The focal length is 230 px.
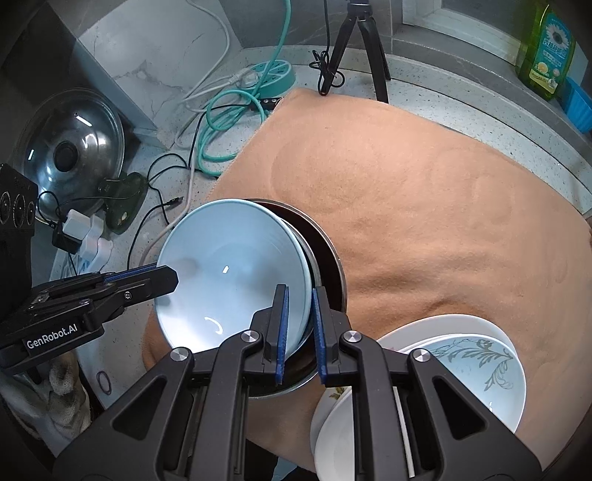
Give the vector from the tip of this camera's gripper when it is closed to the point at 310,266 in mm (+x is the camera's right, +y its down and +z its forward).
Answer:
(7, -19, 3)

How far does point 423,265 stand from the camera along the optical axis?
18.3 centimetres

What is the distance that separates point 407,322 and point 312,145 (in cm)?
21.6

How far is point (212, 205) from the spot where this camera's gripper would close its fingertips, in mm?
79

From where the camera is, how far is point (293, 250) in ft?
0.418

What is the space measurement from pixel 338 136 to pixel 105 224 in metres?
0.463

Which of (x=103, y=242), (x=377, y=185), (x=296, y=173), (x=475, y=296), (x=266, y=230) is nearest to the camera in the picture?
(x=266, y=230)

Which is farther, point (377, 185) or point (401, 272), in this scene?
point (377, 185)

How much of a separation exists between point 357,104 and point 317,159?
0.110m

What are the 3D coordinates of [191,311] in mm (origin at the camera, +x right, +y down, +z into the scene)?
(-78, 56, 149)

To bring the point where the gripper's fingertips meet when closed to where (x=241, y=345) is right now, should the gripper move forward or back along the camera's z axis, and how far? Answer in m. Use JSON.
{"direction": "back", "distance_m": 0.058}

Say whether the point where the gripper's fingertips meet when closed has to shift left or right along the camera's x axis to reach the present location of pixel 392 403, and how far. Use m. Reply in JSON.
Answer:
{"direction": "right", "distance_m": 0.025}

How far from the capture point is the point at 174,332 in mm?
131

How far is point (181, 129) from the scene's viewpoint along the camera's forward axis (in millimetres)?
389

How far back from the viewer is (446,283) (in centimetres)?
17.2

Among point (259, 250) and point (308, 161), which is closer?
point (259, 250)

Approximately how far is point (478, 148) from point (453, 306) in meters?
0.201

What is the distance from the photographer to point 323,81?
0.916 ft

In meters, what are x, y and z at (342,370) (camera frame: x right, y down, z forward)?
(0.015, 0.045, 0.066)

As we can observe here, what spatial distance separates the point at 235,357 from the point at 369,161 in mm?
229

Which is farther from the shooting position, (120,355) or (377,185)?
(120,355)

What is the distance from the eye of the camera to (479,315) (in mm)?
154

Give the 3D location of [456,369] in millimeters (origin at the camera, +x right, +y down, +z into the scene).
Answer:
(127, 106, 125)

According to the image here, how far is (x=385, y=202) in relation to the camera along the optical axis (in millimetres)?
212

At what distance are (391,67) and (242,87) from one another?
0.901 feet

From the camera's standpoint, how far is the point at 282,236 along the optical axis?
0.130 m

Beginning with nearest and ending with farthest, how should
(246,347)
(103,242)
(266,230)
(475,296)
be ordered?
(246,347), (266,230), (475,296), (103,242)
